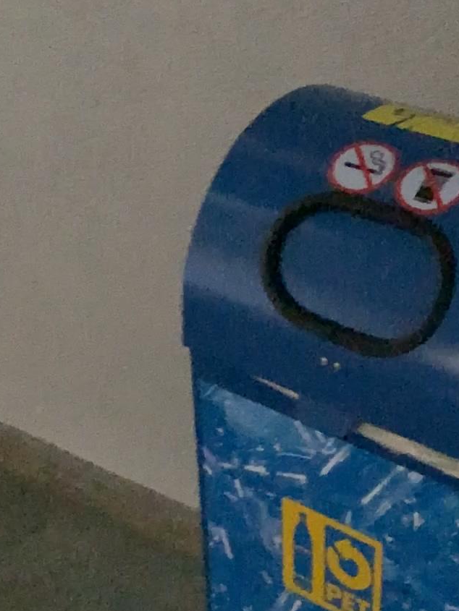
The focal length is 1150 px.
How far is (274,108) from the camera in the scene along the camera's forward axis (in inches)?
46.5

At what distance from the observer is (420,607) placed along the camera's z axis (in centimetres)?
112

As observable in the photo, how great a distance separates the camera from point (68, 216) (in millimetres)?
2077

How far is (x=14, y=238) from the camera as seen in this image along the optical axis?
2208 millimetres

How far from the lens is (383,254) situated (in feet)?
3.39

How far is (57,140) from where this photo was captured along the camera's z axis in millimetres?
2015

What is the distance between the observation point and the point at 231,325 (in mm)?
1131

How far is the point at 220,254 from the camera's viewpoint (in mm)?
1121

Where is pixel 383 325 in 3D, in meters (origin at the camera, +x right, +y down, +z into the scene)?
(0.14, 0.02, 1.03)

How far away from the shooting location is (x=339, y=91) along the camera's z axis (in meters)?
1.28

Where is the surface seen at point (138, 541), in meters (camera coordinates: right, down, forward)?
(-0.18, 0.46, 2.25)

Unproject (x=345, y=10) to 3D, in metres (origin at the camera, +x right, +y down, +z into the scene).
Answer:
(0.15, -0.39, 1.55)
